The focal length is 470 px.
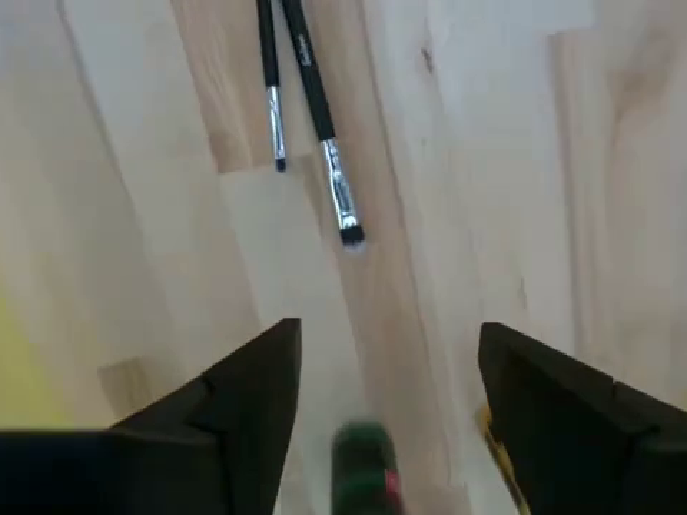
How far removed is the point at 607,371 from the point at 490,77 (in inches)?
6.46

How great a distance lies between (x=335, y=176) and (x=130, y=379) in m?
0.149

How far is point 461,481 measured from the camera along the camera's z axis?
0.856 ft

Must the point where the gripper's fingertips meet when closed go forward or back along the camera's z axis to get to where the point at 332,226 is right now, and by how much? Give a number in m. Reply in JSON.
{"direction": "forward", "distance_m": 0.115}

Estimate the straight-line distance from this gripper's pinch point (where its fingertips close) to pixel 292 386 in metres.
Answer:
0.027

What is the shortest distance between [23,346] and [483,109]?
0.253 meters

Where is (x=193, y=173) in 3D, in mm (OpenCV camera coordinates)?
(-69, -39, 217)

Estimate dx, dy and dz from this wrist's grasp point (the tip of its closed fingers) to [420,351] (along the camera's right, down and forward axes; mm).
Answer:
(28, 29, 132)

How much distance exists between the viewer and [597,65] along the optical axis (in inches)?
8.13

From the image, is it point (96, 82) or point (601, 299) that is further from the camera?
point (601, 299)

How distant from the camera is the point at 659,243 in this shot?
0.227 m

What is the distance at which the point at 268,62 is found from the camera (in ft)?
0.665

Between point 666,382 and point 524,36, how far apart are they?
0.639 ft

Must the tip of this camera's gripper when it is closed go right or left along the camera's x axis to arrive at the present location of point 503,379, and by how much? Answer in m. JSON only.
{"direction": "right", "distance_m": 0.020}

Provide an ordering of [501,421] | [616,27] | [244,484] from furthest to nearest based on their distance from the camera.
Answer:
1. [616,27]
2. [501,421]
3. [244,484]

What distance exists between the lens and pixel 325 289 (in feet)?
0.760

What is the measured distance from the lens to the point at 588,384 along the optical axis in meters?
0.073

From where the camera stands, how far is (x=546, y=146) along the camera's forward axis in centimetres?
21.5

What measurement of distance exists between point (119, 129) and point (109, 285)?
0.246 ft

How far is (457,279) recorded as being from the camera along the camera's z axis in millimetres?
231

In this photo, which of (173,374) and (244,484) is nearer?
(244,484)

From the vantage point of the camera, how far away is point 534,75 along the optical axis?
0.207 m

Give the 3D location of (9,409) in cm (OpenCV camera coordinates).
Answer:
(-17.5, 8.0, 24.4)

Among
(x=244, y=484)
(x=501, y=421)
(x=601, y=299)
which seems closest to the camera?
(x=244, y=484)

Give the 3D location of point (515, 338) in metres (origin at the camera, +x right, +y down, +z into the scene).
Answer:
(0.036, 0.017, 0.095)

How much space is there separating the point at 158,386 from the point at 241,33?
0.178 metres

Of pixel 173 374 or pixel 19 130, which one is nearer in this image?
pixel 19 130
